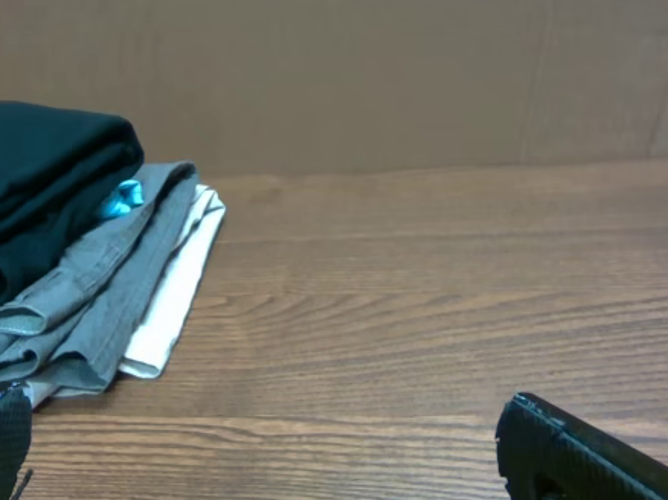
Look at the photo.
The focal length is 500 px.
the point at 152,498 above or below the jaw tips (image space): below
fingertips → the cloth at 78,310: 10 in
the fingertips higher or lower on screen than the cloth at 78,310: lower
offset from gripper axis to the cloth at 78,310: left 5 in; down 4 in
